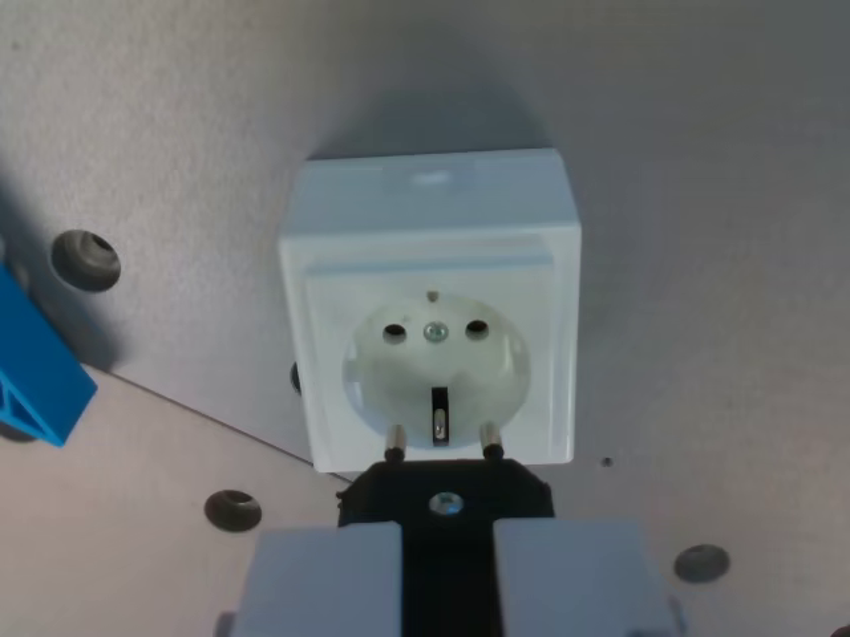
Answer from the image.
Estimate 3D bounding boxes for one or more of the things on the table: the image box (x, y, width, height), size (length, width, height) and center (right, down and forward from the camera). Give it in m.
1. white power socket: [279, 150, 301, 321]; [0.059, 0.058, 0.049]; [0.003, -0.004, 0.191] m

